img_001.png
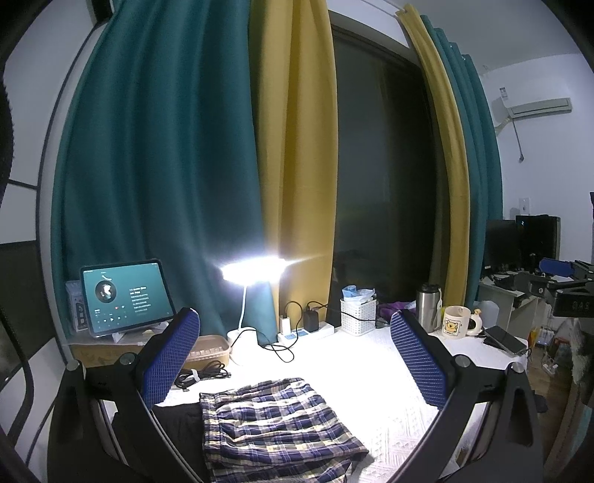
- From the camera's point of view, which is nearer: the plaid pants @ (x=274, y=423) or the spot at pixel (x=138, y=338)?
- The nearer one is the plaid pants @ (x=274, y=423).
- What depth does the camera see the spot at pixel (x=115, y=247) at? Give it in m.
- That's 0.491 m.
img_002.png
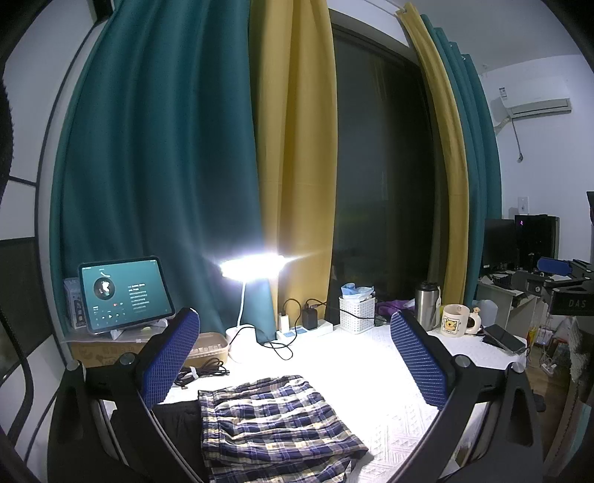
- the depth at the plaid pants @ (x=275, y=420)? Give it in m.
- I'd estimate 0.323 m.
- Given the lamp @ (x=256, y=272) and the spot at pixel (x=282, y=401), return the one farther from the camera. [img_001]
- My answer is the lamp @ (x=256, y=272).
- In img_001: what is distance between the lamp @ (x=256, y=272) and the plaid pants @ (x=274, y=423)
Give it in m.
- About 0.329 m.
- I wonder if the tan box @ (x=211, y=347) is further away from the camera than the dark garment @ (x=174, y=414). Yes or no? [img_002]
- yes
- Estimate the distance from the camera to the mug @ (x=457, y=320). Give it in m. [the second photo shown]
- That's 0.545 m.
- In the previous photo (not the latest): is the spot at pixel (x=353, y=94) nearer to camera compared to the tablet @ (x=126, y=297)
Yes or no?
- no
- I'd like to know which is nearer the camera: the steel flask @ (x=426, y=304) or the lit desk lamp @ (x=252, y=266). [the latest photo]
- The lit desk lamp is closest.
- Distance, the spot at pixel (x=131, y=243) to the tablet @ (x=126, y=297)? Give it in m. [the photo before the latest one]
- I get 0.160 m.
